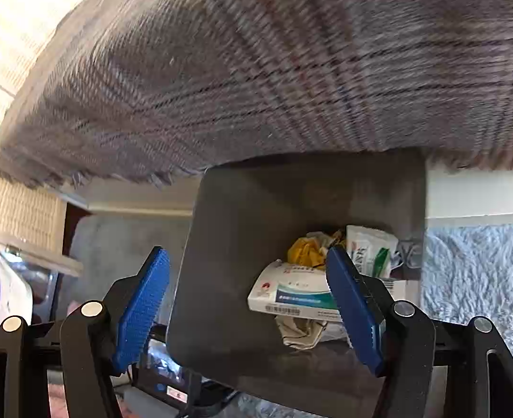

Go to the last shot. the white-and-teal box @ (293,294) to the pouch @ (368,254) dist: 10.8 cm.
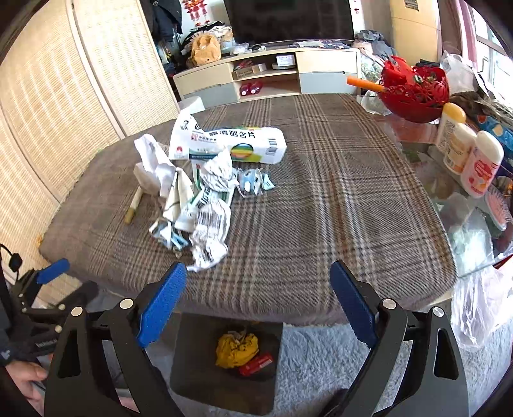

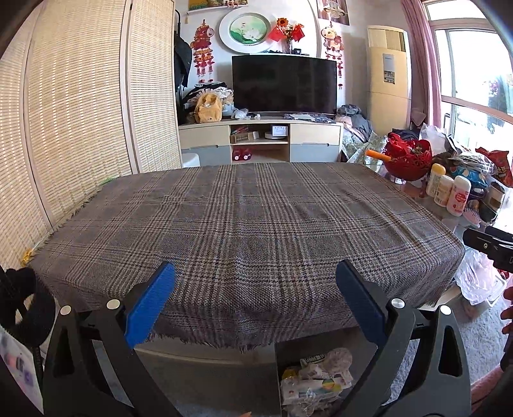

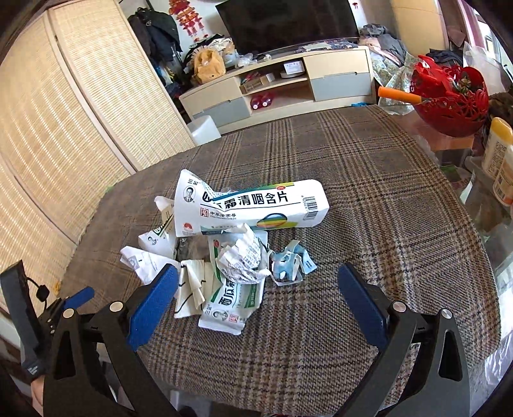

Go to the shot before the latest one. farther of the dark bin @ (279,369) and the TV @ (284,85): The TV.
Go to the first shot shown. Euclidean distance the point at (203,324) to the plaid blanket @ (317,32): 25.8 cm.
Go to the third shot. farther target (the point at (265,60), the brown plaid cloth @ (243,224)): The point at (265,60).
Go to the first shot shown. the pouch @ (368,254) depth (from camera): 33.3 cm.
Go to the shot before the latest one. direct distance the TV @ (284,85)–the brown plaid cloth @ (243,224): 184.4 cm.
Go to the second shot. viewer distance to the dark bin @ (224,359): 38.4 cm.
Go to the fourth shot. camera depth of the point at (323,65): 100.4 cm.
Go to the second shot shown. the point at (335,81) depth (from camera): 116.5 cm.
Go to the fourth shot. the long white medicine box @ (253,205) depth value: 19.2 cm.
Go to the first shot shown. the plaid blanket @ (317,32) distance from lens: 9.3 cm.
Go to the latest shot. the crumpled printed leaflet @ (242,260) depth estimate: 16.6 cm.
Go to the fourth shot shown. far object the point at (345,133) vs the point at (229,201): The point at (345,133).
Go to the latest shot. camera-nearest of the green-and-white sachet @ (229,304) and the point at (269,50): The green-and-white sachet @ (229,304).
